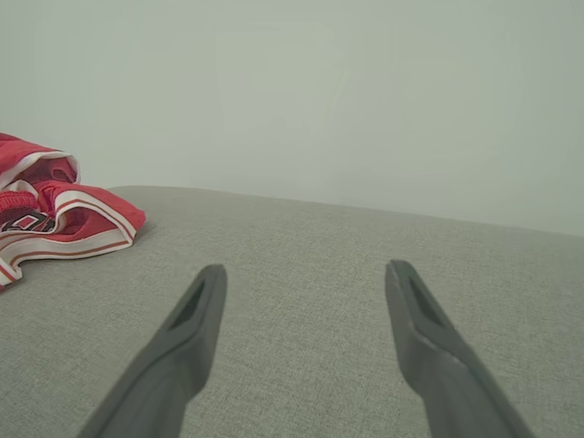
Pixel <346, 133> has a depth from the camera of 62 cm.
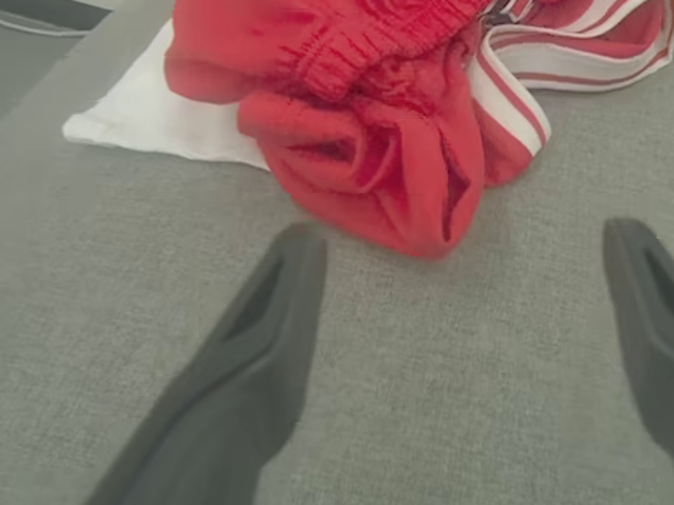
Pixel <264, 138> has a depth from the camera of 22 cm.
